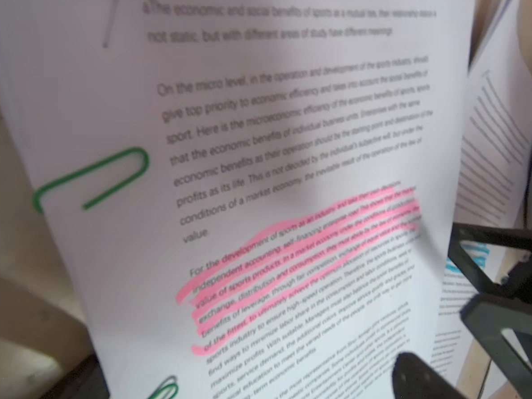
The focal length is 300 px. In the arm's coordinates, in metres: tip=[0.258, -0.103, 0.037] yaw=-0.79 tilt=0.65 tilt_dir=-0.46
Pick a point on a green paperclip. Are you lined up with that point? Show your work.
Green paperclip: at (87, 170)
Spot straight below the gripper: (206, 320)
Gap right in the image ≈ -0.034 m
Gap up in the image ≈ 0.059 m
Image right, in the arm's axes = (cos(yaw), sin(yaw)) = (cos(-0.79), sin(-0.79)) = (0.704, -0.710)
Image up, in the arm's axes = (-sin(yaw), cos(yaw)) = (0.710, 0.704)
Move = gap right * image right + gap up * image up = -0.034 * (0.704, -0.710) + 0.059 * (0.710, 0.704) = (0.018, 0.066) m
Goal = tip + move = (0.258, -0.103) + (0.018, 0.066) = (0.276, -0.037) m
Distance to move = sqrt(0.018^2 + 0.066^2) = 0.068 m
Lined up (within 0.02 m)? 0.068 >= 0.02, so no
